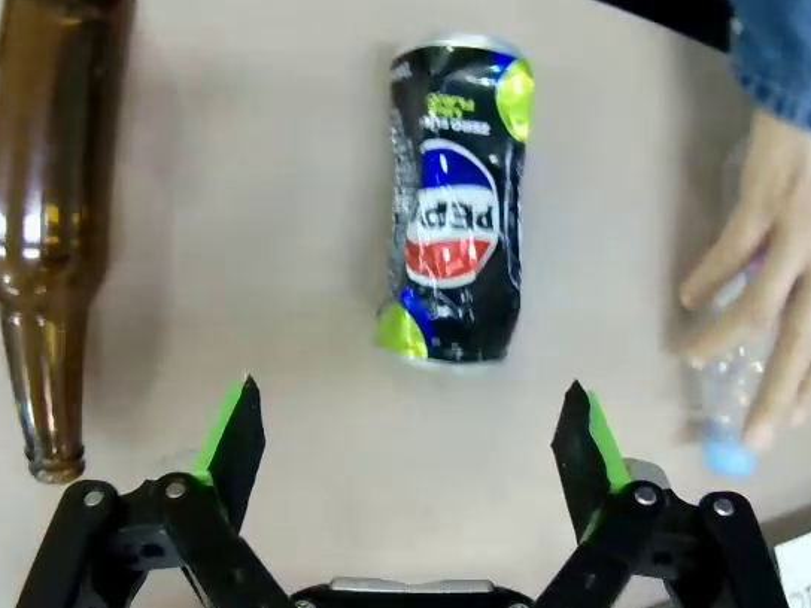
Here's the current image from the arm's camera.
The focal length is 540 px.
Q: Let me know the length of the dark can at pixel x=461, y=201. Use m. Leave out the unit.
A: 0.111
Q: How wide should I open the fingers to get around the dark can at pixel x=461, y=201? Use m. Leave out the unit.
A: 0.046
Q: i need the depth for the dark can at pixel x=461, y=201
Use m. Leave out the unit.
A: 0.176
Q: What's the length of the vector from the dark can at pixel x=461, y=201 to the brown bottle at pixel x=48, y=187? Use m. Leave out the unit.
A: 0.139
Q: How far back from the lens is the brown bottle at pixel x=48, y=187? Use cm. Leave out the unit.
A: 15.9
